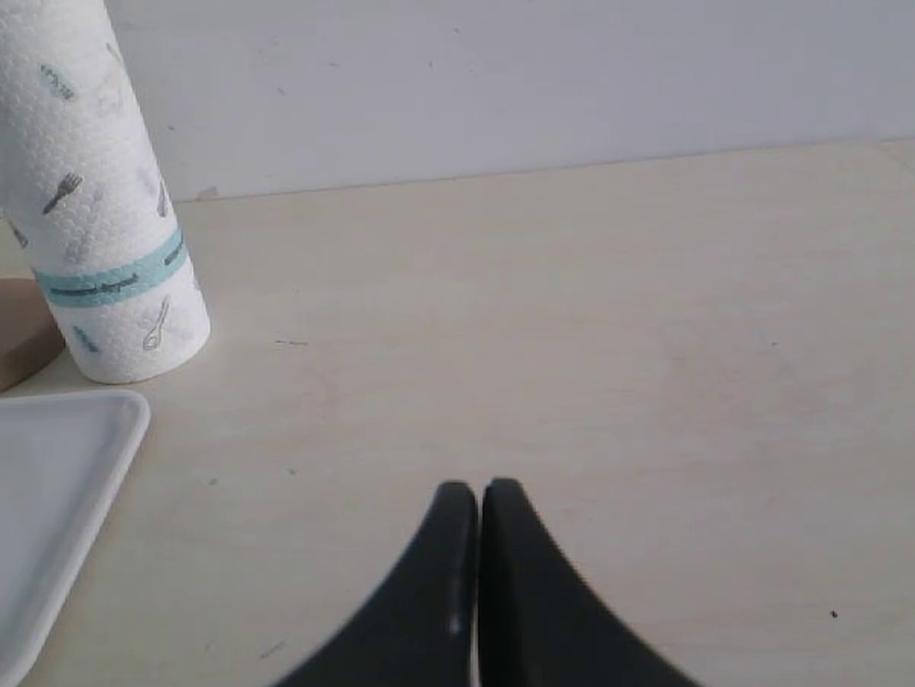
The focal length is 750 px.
### What side-to-side motion aligns the claw with the tray at (46, 504) (millimeters)? A rough figure will do. Reply in plain English.
The horizontal offset in the image from the tool tip to the tray at (46, 504) is 215mm left.

### What side-to-side motion aligns the claw with the roll at (107, 214) (millimeters)? A rough figure will do. Reply in plain English.
The horizontal offset in the image from the tool tip to the roll at (107, 214) is 195mm left.

### Measured only along the gripper's pointing direction, how far away from the fingertips is the tray at (46, 504) (millimeters)? A rough figure will do. Reply in plain English.
The gripper's remaining advance to be level with the tray at (46, 504) is 224mm.

### What's the distance to the roll at (107, 214) from the camera position (millimeters)? A rough figure will do. Reply in plain English.
The distance from the camera to the roll at (107, 214) is 399mm.

